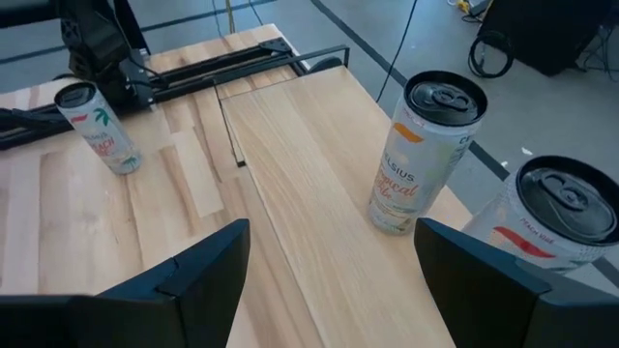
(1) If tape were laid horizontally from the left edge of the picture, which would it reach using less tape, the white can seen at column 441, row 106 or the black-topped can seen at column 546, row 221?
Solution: the white can
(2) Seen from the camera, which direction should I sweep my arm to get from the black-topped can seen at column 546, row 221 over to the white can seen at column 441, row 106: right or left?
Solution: left
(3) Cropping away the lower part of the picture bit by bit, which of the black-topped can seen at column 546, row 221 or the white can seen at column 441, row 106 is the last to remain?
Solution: the white can
